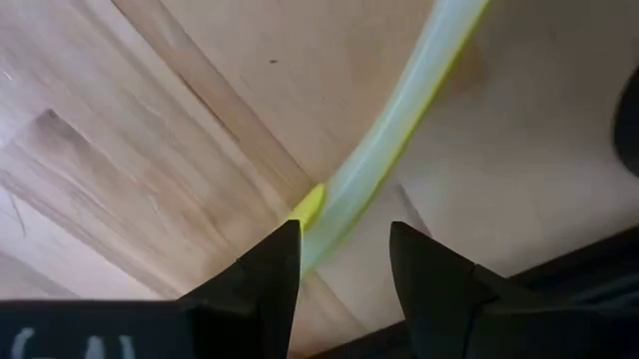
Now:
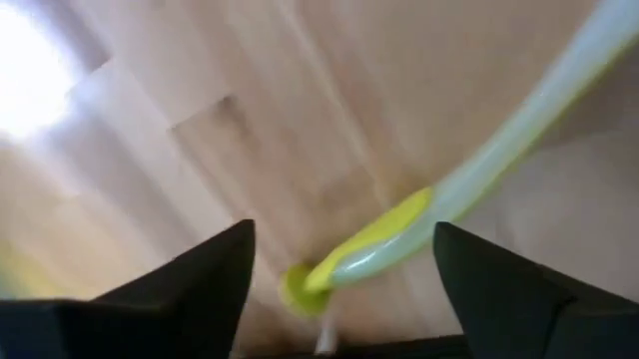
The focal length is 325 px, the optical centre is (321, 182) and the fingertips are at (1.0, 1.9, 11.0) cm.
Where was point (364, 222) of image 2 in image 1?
[264, 230]
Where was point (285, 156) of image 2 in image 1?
[146, 172]
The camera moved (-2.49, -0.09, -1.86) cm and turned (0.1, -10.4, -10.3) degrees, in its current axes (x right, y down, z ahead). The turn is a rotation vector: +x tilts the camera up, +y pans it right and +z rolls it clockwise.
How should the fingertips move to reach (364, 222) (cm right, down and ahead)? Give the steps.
Match in image 1: (264, 230)
Lens distortion: small
With the camera's turn undone = (264, 230) rotated by (-0.1, 10.4, 10.3) degrees = (316, 224)
Shift in x = 316 - 364 = -48 px
Pixels from centre = 316 - 321 = -5 px
Depth = (focal length * move right - pixels from centre * move ahead) / shift = (325 * (-2.49) - (-5) * (-1.86)) / (-48) = (-809.25 - 9.3) / (-48) = -818.55 / (-48) = 17.1 cm
Right of the camera = (x - centre x) * depth / focal length = (364 - 321) * 17.1 / 325 = 2.3 cm
Down from the camera = (y - centre y) * depth / focal length = (222 - 182) * 17.1 / 325 = 2.1 cm
From the fingertips = (right, down, depth) - fingertips = (2.3, 2.1, 17.1) - (1.0, 1.9, 11.0) = (1.3, 0.2, 6.1) cm
Between the fingers? no
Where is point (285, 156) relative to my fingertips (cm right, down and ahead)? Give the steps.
Match in image 1: (146, 172)
Lens distortion: small
With the camera's turn undone = (146, 172) rotated by (-0.1, 10.4, 10.3) degrees = (220, 150)
Shift in x = 220 - 285 = -65 px
Pixels from centre = 220 - 321 = -101 px
Depth = (focal length * move right - pixels from centre * move ahead) / shift = (325 * (-2.49) - (-101) * (-1.86)) / (-65) = (-809.25 - 187.86) / (-65) = -997.11 / (-65) = 15.3 cm
Right of the camera = (x - centre x) * depth / focal length = (285 - 321) * 15.3 / 325 = -1.7 cm
Down from the camera = (y - centre y) * depth / focal length = (156 - 182) * 15.3 / 325 = -1.2 cm
From the fingertips = (right, down, depth) - fingertips = (-1.7, -1.2, 15.3) - (1.0, 1.9, 11.0) = (-2.7, -3.1, 4.3) cm
Between the fingers? no
